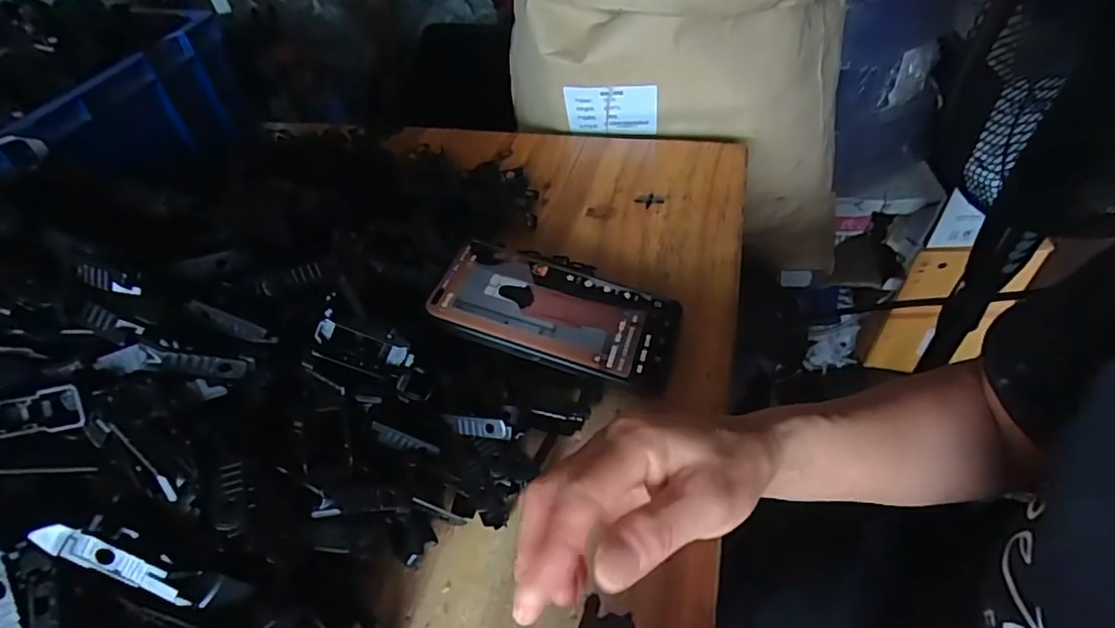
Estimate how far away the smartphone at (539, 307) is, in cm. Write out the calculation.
Edges: (445, 274), (673, 353)
True size parallel to the image plane ≈ 16.2 cm
Size in pixels = √((673 − 445)² + (353 − 274)²) = 241 px
Focal length ≈ 580 px
Distance from the camera = focal length × true size ÷ size in pixels = 580 × 16.2 ÷ 241 = 39.0 cm
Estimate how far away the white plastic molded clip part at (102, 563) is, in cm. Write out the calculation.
Edges: (27, 537), (190, 601)
True size parallel to the image plane ≈ 7.1 cm
Size in pixels = √((190 − 27)² + (601 − 537)²) = 175 px
Distance from the camera = focal length × true size ÷ size in pixels = 580 × 7.1 ÷ 175 = 23.5 cm
